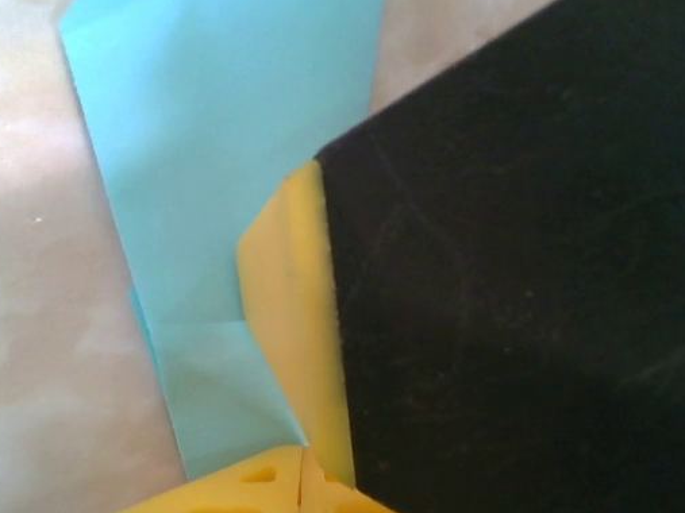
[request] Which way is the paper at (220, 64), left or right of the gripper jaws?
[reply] left
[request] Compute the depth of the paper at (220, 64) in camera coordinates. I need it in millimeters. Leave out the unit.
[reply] 89
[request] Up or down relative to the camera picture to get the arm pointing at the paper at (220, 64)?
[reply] up
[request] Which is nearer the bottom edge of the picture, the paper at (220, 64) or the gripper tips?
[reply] the gripper tips
